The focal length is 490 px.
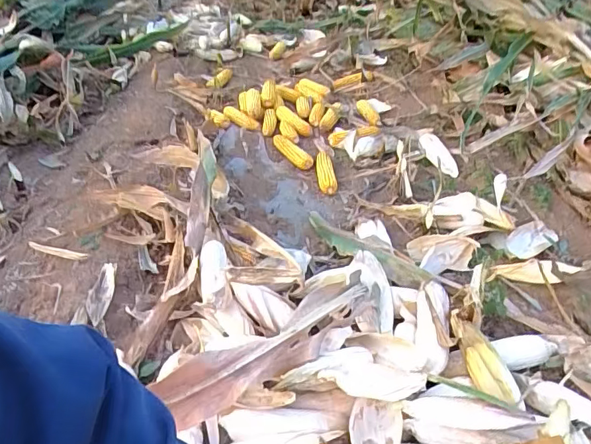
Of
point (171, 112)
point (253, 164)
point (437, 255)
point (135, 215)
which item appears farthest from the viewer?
point (171, 112)

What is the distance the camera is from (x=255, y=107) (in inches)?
79.68

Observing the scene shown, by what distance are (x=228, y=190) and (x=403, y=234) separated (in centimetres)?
54.9

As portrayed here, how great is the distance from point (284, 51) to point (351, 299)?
193.6 cm

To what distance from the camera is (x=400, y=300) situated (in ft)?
3.60

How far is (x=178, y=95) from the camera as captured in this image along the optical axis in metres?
2.14

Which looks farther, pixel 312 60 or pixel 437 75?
pixel 312 60

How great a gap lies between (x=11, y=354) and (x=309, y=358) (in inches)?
26.31

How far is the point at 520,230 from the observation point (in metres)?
1.29

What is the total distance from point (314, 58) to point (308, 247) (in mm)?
1423

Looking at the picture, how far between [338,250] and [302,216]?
21.1cm

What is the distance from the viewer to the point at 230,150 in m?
1.77

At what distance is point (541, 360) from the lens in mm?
955

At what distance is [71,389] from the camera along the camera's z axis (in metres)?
0.26

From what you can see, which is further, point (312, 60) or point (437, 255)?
point (312, 60)

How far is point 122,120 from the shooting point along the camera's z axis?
203.1 centimetres

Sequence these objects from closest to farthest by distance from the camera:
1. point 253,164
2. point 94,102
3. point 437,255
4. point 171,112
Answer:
point 437,255, point 253,164, point 171,112, point 94,102

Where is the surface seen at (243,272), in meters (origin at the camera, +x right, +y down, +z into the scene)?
(-0.114, 0.109, 1.060)

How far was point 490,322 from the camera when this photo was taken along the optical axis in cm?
108.2

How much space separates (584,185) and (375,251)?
70.6 centimetres

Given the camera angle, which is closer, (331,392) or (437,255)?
(331,392)

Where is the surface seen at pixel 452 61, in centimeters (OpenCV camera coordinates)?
(65.2, -66.5, 202.3)

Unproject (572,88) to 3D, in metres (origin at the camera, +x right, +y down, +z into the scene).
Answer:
(0.928, -0.446, 1.631)
